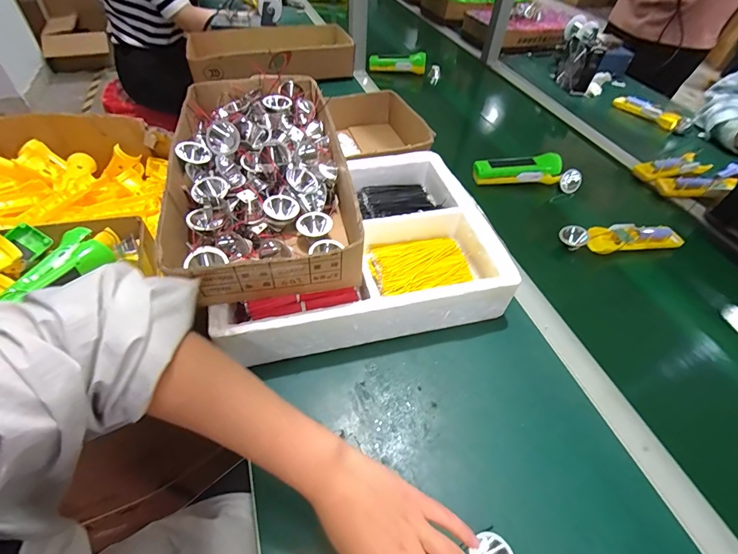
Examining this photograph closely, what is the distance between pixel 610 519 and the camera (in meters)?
0.381

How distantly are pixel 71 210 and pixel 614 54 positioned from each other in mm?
1391

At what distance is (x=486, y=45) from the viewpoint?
111.4 cm

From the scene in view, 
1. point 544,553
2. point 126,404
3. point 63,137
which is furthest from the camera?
point 63,137

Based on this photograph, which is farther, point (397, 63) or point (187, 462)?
point (397, 63)

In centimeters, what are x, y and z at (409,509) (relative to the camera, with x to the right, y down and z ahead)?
(3.2, 18.4, 29.6)

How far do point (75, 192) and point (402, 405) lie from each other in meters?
0.696

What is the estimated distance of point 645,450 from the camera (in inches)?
16.39

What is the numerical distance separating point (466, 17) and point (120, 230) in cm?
128.3

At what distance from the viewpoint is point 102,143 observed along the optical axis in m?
0.791

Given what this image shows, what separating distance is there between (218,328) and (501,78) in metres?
1.183

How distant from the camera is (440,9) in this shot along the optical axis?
1344 millimetres

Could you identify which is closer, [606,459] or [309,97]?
[606,459]

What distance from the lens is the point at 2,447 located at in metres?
0.204

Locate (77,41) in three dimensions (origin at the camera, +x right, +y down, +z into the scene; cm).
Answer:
(-161.7, -130.4, 207.2)

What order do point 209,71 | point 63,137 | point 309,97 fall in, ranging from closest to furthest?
1. point 309,97
2. point 63,137
3. point 209,71

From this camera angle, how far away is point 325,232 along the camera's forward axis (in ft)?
1.578

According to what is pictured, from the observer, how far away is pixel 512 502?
383mm

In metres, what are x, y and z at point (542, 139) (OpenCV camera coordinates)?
(0.538, -0.428, 1.159)

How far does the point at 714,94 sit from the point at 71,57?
2942 millimetres

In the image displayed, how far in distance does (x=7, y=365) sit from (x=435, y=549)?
31.1 cm

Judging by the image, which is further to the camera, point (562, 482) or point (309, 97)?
point (309, 97)

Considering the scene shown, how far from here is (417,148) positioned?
26.33 inches
